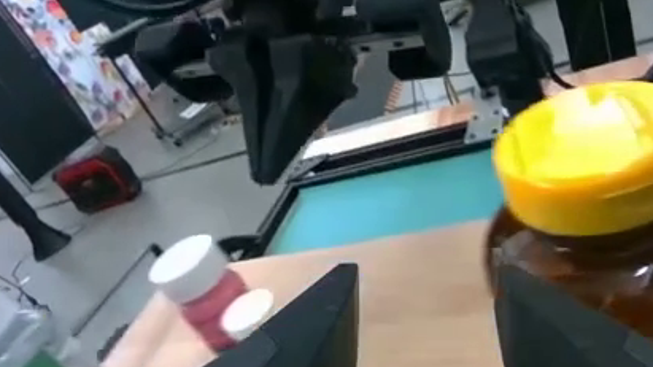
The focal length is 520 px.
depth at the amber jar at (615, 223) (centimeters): 10.4
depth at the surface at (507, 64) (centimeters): 58.9
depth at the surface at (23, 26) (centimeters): 459.2
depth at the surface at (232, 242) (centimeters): 71.5
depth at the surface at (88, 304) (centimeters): 279.1
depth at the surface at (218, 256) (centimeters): 29.0
